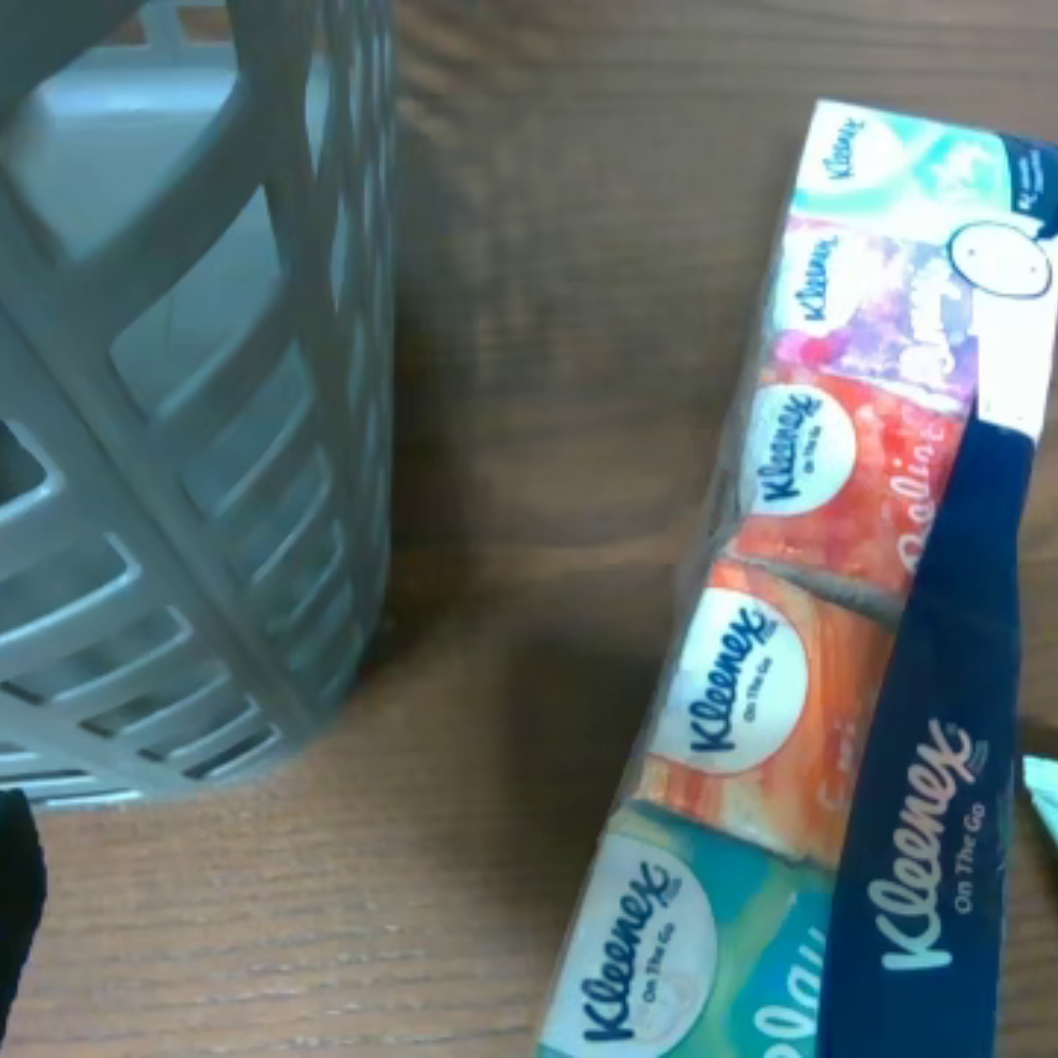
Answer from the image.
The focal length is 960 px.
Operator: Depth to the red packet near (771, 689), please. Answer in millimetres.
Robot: 180 millimetres
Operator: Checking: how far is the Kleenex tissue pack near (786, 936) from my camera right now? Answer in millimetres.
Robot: 162 millimetres
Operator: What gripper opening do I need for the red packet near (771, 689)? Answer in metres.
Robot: 0.037 metres
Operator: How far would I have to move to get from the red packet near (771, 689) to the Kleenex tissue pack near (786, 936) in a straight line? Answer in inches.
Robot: 1.7 inches
